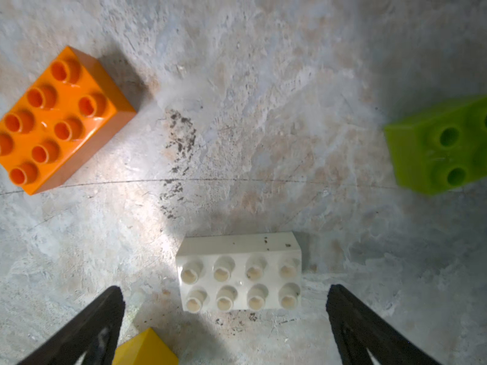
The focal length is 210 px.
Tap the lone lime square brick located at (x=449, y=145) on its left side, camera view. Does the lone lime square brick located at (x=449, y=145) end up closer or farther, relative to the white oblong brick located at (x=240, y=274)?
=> Farther.
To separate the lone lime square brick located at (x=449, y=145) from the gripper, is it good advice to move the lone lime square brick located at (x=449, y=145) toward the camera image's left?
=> No.
